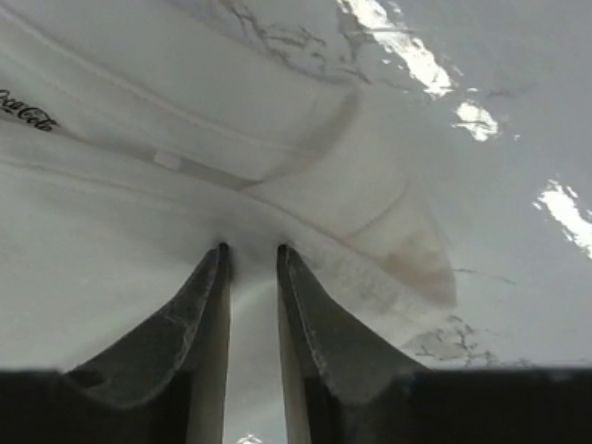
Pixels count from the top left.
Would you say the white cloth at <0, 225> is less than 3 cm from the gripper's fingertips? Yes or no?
No.
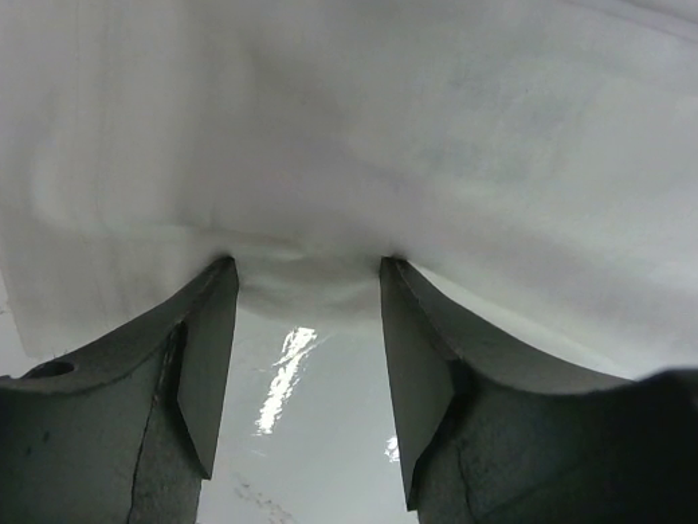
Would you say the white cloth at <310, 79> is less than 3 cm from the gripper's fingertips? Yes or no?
No.
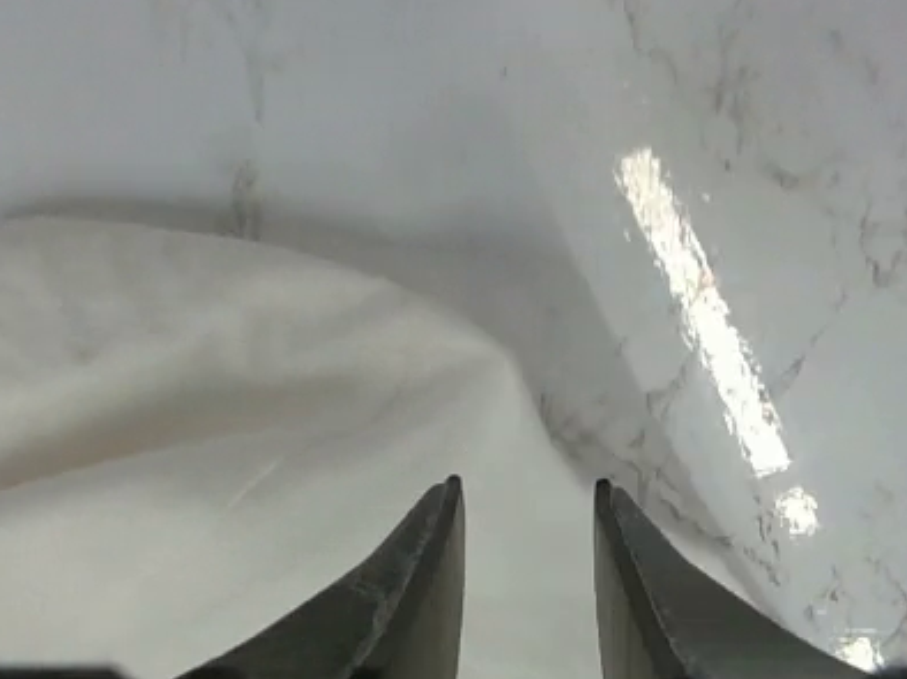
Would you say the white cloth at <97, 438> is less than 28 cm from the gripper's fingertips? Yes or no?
Yes.
